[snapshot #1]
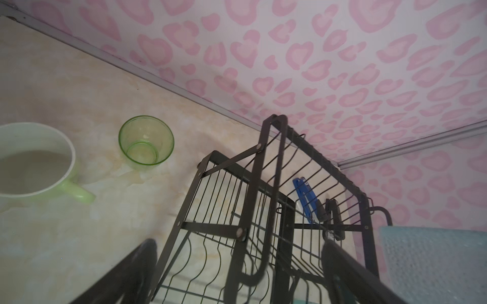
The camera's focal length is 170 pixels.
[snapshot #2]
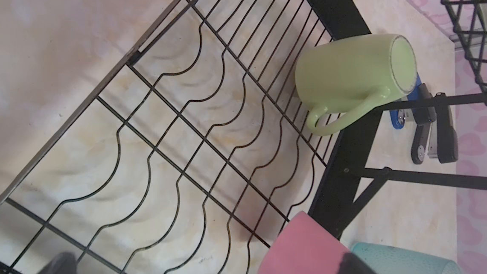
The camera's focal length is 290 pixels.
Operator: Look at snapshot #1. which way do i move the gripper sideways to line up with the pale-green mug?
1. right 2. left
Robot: 2
